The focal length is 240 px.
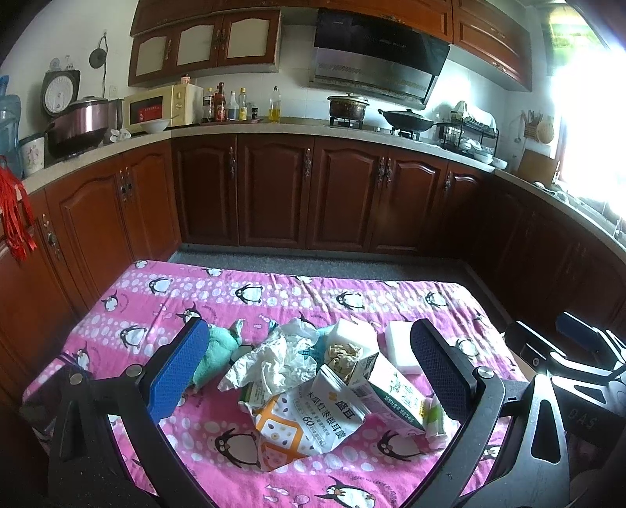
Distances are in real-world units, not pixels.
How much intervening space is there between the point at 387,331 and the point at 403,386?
0.442ft

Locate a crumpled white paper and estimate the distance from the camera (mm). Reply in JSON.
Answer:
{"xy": [274, 360], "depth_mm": 263}

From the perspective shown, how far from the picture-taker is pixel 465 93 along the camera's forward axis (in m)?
1.352

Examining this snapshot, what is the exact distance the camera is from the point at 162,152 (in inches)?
39.25

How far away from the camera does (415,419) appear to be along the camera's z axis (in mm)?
208

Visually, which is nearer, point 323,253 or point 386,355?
point 386,355

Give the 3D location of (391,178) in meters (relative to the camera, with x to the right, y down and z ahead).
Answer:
(0.450, -0.432, 1.238)

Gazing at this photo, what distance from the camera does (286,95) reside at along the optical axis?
55.70 inches

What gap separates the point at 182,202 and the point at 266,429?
1353 mm

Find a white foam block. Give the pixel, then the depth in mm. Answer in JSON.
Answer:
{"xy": [399, 336], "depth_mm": 339}

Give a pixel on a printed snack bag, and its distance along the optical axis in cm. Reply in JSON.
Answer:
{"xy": [301, 422], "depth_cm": 20.7}

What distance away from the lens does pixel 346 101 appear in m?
1.162

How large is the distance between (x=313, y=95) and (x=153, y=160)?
1138 mm

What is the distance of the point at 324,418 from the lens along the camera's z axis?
21.1 centimetres

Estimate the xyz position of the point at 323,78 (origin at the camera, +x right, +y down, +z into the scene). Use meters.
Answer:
(0.092, -1.225, 1.332)

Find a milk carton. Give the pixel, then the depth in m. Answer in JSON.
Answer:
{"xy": [387, 391], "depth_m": 0.212}

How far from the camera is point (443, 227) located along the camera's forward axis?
1.414 m

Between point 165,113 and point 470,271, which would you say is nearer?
point 165,113

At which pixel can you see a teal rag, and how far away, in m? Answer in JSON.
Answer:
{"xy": [217, 354], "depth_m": 0.280}

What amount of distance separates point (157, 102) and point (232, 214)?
0.912 metres

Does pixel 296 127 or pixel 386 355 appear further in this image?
pixel 296 127

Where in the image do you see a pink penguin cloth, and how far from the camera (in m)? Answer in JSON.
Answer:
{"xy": [156, 297], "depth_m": 0.391}

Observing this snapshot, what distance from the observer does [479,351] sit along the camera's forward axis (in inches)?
13.17
